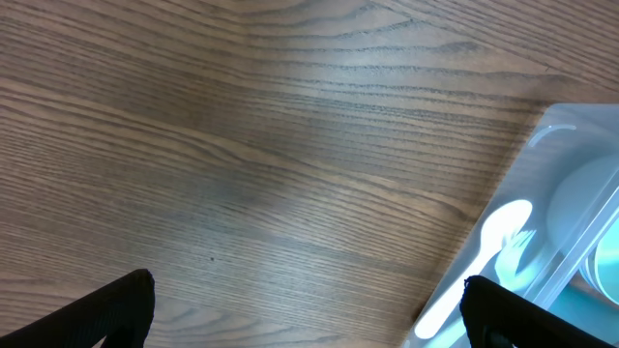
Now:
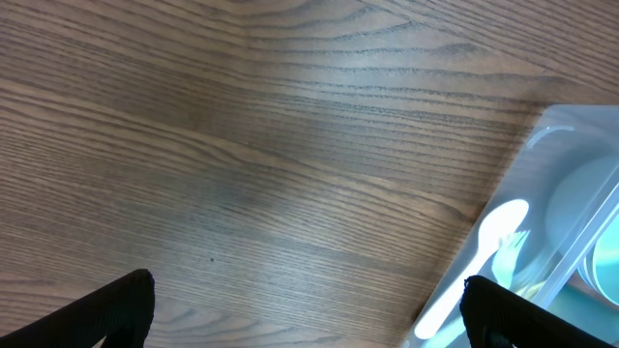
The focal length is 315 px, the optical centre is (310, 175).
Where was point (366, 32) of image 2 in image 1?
[367, 30]
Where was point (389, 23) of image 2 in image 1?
[390, 21]
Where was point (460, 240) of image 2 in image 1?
[461, 239]
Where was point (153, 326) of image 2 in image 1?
[153, 325]
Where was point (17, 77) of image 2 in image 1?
[16, 76]
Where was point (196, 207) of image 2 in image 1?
[196, 206]
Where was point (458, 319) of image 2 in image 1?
[459, 319]
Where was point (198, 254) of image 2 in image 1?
[198, 254]
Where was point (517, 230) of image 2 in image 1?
[523, 230]
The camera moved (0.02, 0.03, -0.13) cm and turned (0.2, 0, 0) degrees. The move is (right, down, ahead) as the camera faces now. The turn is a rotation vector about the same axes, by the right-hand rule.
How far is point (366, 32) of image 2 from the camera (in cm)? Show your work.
Match in image 1: (367, 30)
Lens distortion: small
Corrected for the turn = (367, 30) rotated by (-0.2, 0, 0) degrees = (367, 31)
Disparity in x = 367 - 366 = 1 px, too small to triangulate
Estimated depth ≈ 22.5 cm
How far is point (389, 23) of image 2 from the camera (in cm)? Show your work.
Match in image 1: (390, 21)
Lens distortion: small
Corrected for the turn = (390, 21) rotated by (-0.2, 0, 0) degrees = (390, 22)
Disparity in x = 390 - 389 = 1 px, too small to triangulate
Estimated depth ≈ 22.4 cm
